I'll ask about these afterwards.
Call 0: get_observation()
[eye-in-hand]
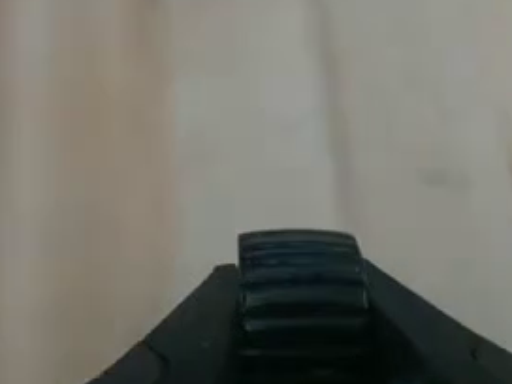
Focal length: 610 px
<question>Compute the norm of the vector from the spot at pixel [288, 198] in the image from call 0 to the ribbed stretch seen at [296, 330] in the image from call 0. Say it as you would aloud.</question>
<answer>Seven centimetres</answer>
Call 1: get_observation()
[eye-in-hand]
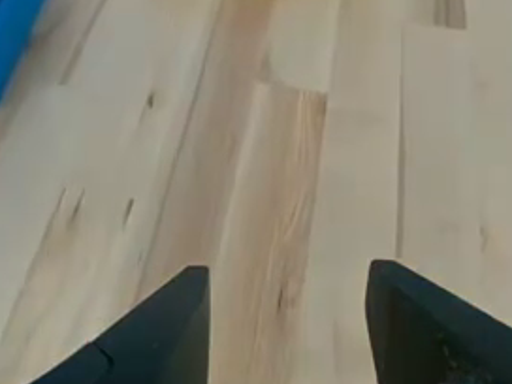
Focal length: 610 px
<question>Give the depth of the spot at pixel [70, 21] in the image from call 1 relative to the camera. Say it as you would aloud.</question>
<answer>Thirty-nine centimetres</answer>
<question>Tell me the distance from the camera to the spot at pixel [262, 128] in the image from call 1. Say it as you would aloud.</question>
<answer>Thirty-five centimetres</answer>
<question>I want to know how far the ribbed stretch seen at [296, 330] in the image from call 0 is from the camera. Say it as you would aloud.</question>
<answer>Eight centimetres</answer>
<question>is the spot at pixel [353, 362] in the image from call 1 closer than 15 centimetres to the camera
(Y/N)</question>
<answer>N</answer>
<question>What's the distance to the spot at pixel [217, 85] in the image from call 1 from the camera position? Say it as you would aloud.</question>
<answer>Thirty-seven centimetres</answer>
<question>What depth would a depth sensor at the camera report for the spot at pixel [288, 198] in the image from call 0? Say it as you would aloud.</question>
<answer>Sixteen centimetres</answer>
